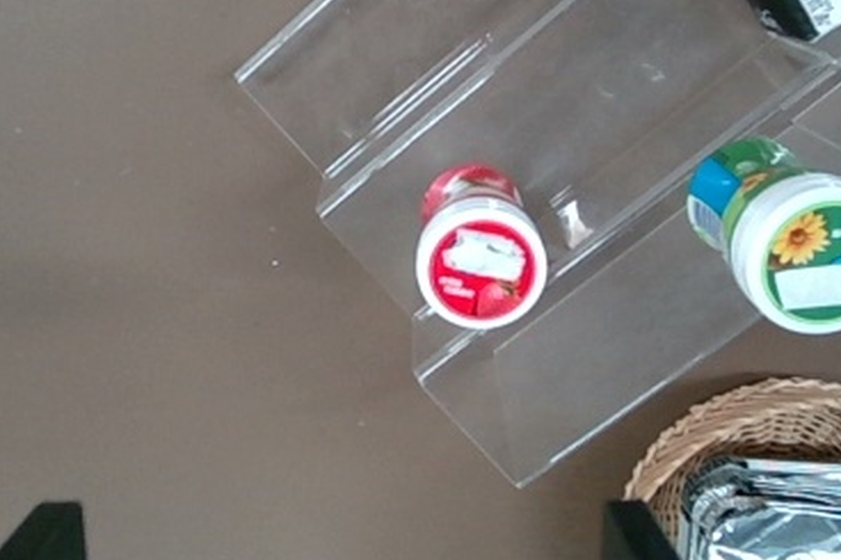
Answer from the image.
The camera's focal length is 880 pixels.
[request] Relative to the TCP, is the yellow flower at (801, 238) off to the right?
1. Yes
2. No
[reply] 1
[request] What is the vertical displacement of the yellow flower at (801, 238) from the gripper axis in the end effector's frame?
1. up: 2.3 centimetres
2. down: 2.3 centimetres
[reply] 1
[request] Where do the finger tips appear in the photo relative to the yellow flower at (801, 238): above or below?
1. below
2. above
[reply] 1
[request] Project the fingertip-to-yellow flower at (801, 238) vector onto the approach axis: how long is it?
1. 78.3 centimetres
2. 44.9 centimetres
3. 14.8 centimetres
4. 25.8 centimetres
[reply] 3
